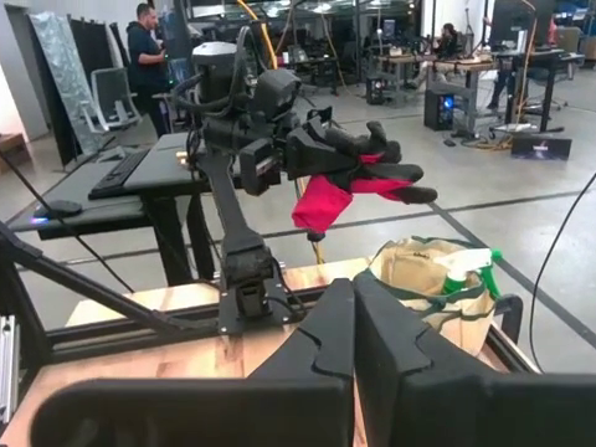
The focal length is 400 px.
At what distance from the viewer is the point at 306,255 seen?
8.672 ft

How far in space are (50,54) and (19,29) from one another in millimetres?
1510

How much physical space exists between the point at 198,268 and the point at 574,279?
2.05 meters

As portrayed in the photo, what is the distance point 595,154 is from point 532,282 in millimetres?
2616

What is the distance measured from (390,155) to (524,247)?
242.0cm

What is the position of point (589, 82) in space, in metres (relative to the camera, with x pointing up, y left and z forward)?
(2.356, -4.866, 6.479)

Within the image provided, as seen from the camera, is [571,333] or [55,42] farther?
[55,42]

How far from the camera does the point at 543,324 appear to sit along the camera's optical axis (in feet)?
6.12

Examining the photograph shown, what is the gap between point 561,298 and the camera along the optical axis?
202.1 cm

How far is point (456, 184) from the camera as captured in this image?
351.8 centimetres

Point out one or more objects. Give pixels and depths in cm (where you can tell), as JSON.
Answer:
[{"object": "person", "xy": [149, 44]}, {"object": "green spray bottle", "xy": [472, 263], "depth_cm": 56.5}]

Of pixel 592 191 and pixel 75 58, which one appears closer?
pixel 592 191

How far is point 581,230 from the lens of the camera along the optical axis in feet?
8.63

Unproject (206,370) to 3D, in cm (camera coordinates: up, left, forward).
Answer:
(-23.1, 14.3, 63.5)

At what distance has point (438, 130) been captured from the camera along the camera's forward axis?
5.13 m

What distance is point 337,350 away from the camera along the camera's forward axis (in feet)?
0.21

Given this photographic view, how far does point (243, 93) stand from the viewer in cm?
49.1

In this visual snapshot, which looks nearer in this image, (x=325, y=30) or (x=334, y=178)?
(x=334, y=178)
